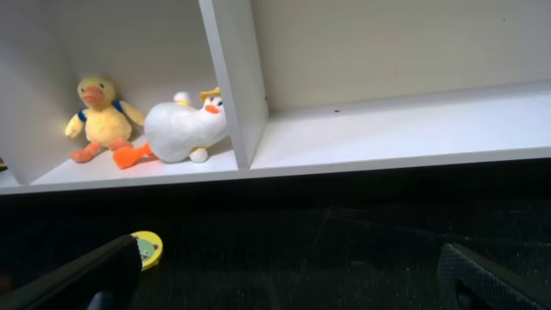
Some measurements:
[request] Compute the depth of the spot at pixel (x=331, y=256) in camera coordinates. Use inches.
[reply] About 12.1 inches.
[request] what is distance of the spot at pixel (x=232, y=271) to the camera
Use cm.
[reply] I'd estimate 31.1 centimeters.
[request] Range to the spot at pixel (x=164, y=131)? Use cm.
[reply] It's about 34.3 centimeters away.
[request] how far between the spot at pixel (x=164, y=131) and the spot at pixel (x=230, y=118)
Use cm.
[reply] 10.1 centimeters or so.
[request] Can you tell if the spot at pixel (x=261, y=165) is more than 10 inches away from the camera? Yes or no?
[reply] yes
